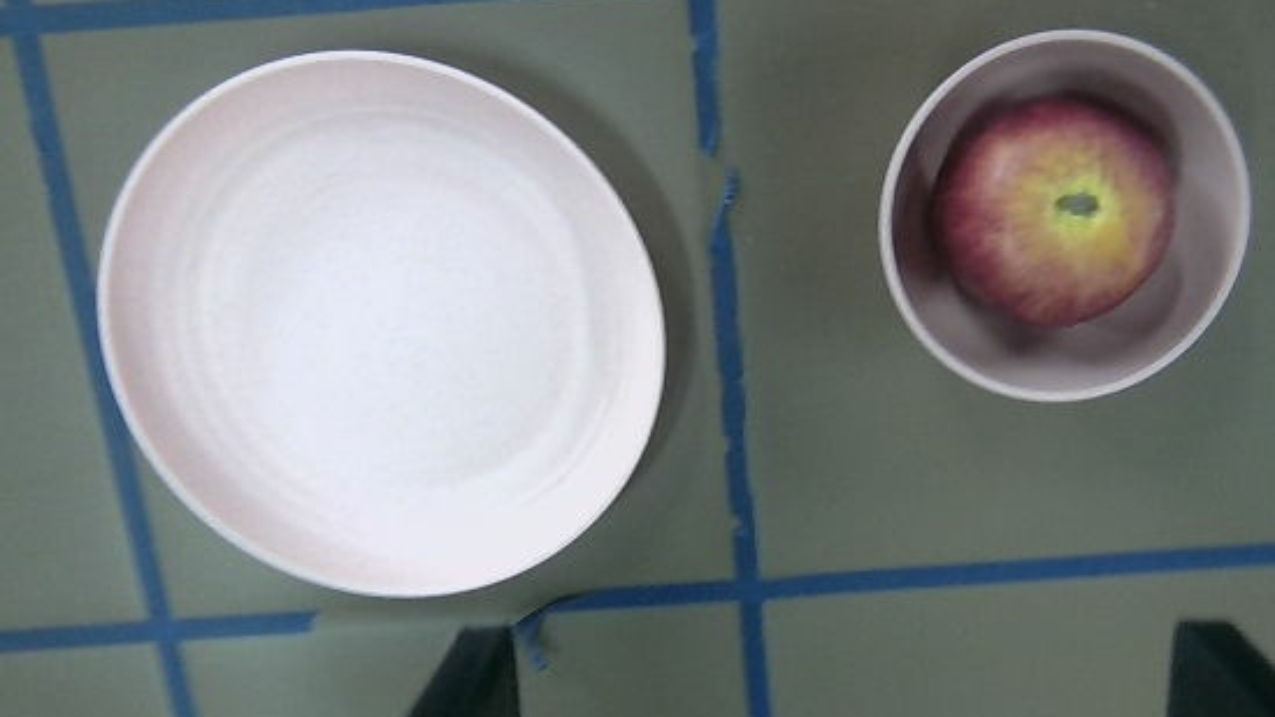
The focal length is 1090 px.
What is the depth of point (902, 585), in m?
0.443
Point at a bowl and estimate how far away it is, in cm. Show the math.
Pixel: (1092, 358)
Edges: (1063, 31), (1063, 400)
Apparent size = 400 - 31 = 369 px
True size ~ 11.9 cm
Depth = focal length * true size / apparent size = 1090 * 11.9 / 369 = 35.2 cm
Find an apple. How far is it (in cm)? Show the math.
Pixel: (1050, 203)
Edges: (949, 158), (1159, 256)
Apparent size = sqrt((1159 - 949)**2 + (256 - 158)**2) = 232 px
True size ~ 7.4 cm
Depth = focal length * true size / apparent size = 1090 * 7.4 / 232 = 34.8 cm
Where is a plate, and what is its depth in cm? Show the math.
Pixel: (384, 330)
Edges: (101, 323), (663, 323)
Apparent size = 663 - 101 = 562 px
True size ~ 19.8 cm
Depth = focal length * true size / apparent size = 1090 * 19.8 / 562 = 38.4 cm
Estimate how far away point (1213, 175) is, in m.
0.360
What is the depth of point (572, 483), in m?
0.413
